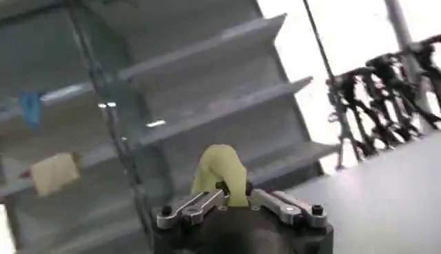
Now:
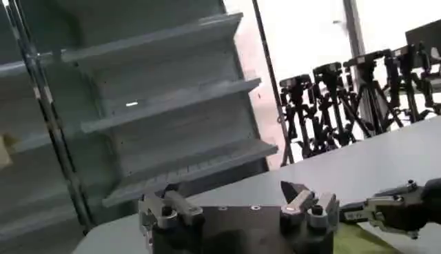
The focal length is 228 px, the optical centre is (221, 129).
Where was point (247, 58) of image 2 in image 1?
[288, 60]
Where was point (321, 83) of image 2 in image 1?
[373, 76]
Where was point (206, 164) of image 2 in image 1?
[262, 169]
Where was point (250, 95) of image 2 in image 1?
[296, 96]
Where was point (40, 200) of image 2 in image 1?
[99, 216]
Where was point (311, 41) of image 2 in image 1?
[352, 36]
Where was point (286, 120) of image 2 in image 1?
[337, 119]
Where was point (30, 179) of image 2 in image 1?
[89, 196]
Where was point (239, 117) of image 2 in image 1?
[286, 120]
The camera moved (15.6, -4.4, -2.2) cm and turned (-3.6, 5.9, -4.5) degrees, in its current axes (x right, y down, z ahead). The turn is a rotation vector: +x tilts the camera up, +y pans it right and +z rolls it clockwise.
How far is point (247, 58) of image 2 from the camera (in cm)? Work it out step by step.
Match in image 1: (288, 60)
Lens distortion: small
Without the rotation = (288, 60) rotated by (3.6, -5.9, 4.5) degrees = (270, 51)
Parallax in x = 270 - 247 = 23 px
Pixels from centre = 270 - 221 = 49 px
Depth = (focal length * move right - pixels from centre * move ahead) / parallax = (228 * 15.6 - 49 * (-2.2)) / 23 = (3556.8 - (-107.8)) / 23 = 3664.6 / 23 = 159.3 cm
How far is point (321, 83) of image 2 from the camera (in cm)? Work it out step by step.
Match in image 1: (373, 76)
Lens distortion: small
Without the rotation = (373, 76) rotated by (3.6, -5.9, 4.5) degrees = (347, 75)
Parallax in x = 347 - 321 = 26 px
Pixels from centre = 347 - 221 = 126 px
Depth = (focal length * move right - pixels from centre * move ahead) / parallax = (228 * 15.6 - 126 * (-2.2)) / 26 = (3556.8 - (-277.2)) / 26 = 3834 / 26 = 147.5 cm
